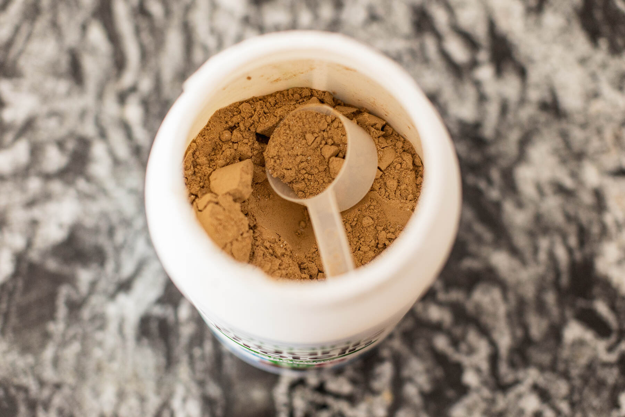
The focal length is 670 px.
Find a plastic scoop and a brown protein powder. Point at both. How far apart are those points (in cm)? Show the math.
Plastic scoop: at (337, 194), depth: about 29.9 cm
Brown protein powder: at (275, 217), depth: about 30.7 cm
Offset in the image plane: about 3.0 cm
Depth offset = 30.7 - 29.9 = 0.8 cm
Distance = sqrt(offset in the image plane^2 + depth offset^2) = sqrt(3.0^2 + 0.8^2) = 3.1 cm
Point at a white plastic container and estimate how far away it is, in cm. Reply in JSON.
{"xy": [243, 286], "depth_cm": 23.8}
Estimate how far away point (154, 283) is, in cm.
36.6
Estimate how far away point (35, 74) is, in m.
0.382
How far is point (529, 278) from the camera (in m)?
0.371
